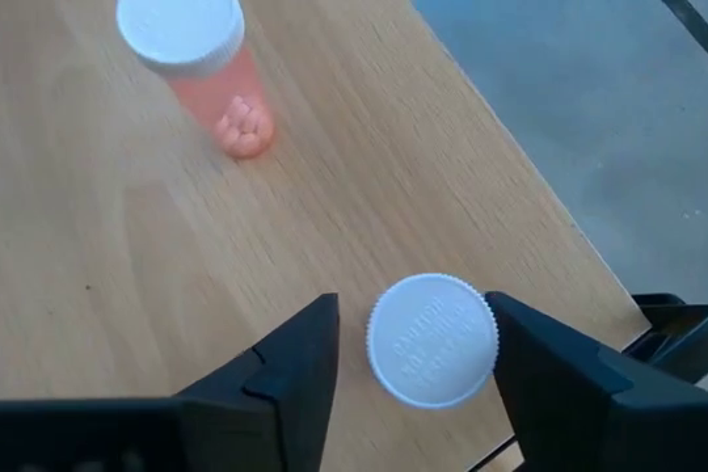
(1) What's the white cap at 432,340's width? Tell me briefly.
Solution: 2.7 centimeters
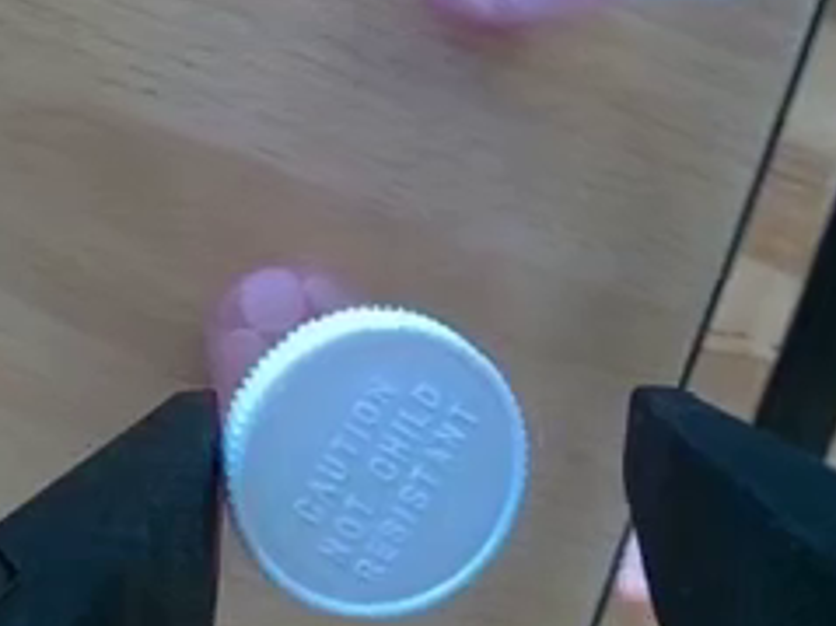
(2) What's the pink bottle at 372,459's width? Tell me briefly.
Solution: 2.6 centimeters
